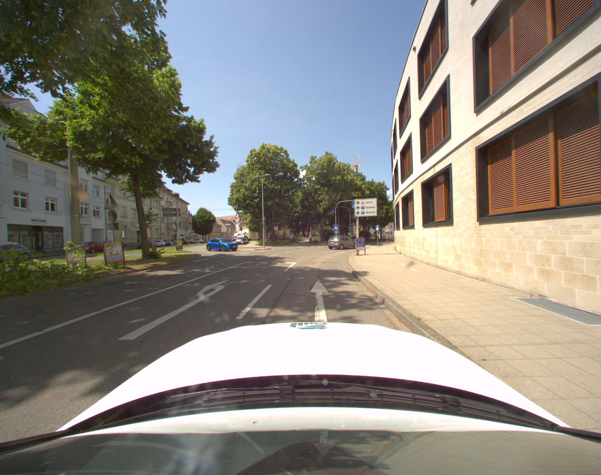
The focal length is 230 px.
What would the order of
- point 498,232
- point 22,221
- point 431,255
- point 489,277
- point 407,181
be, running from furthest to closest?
point 22,221, point 407,181, point 431,255, point 489,277, point 498,232

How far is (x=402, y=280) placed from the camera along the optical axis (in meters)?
6.82

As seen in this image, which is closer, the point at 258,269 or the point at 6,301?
the point at 6,301

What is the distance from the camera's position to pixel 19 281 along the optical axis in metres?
6.58

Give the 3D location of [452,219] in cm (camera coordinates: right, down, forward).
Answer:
(520, -63, 768)

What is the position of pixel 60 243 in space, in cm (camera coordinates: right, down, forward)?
(-3030, 76, 2952)

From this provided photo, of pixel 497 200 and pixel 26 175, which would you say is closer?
pixel 497 200

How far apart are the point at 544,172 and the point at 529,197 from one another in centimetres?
54

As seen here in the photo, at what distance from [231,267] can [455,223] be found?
9850 millimetres

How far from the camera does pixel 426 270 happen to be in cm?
844

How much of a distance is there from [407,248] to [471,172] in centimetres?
818

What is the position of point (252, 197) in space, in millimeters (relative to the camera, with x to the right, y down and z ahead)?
(-7404, -6049, 35075)

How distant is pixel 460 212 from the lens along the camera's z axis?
7.20m

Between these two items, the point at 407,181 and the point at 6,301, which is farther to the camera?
the point at 407,181

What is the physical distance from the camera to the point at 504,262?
5371 millimetres

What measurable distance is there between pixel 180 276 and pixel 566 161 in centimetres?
1146

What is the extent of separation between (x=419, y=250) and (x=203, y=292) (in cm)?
1010

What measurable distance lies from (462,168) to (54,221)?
4070cm

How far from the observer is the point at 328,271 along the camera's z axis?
9879 millimetres

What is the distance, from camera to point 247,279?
832 cm

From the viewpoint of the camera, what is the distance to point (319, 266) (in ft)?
38.4

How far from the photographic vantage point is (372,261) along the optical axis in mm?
12386

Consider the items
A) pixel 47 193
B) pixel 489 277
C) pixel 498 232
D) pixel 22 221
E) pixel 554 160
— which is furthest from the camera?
pixel 47 193
